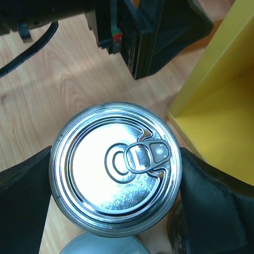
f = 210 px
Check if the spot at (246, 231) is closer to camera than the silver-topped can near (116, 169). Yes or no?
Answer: yes
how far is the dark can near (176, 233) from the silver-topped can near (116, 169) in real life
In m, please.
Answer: Roughly 0.118 meters.
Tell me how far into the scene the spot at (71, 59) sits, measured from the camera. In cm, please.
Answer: It's about 27.8 centimeters away.
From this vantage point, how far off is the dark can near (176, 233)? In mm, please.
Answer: Close to 193 millimeters.
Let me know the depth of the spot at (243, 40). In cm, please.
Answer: Close to 12.8 centimeters.
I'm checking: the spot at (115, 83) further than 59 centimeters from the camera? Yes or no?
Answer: no
